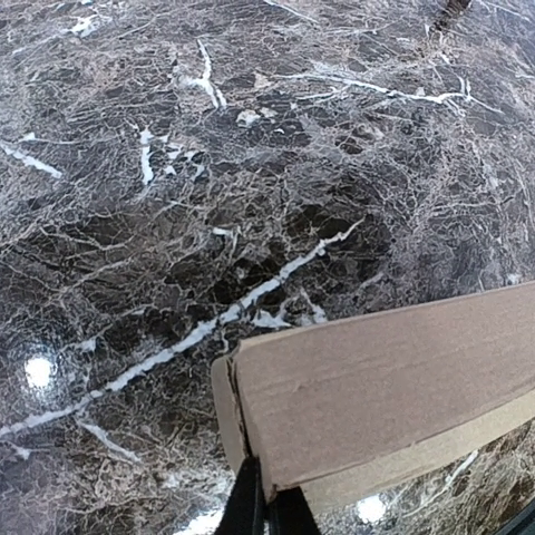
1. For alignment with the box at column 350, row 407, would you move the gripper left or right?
right
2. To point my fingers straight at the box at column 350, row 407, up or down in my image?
up
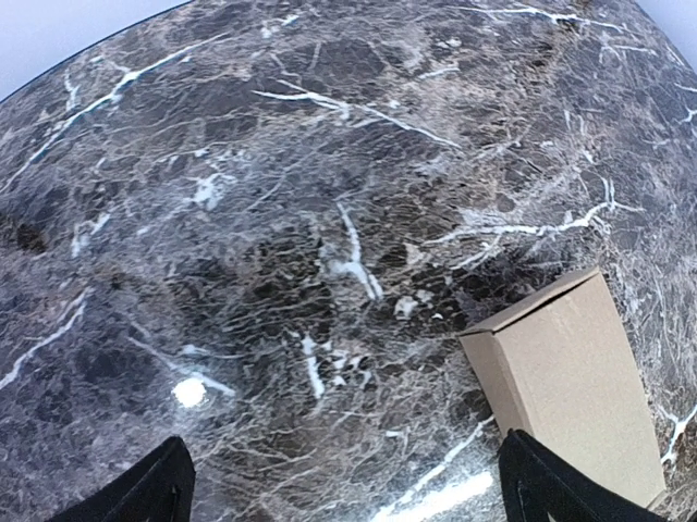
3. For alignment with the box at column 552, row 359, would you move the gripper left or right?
right
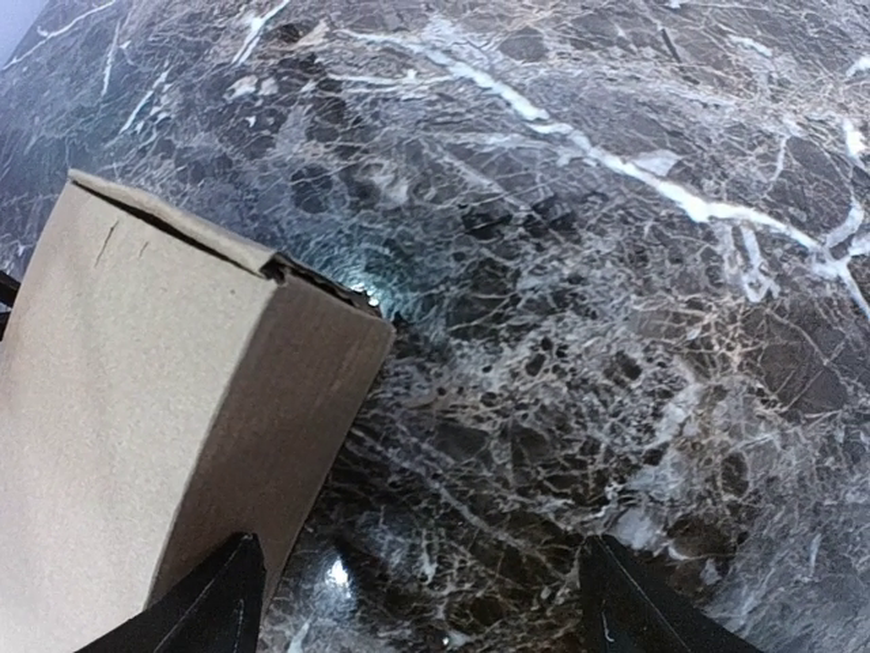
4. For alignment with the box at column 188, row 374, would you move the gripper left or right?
left
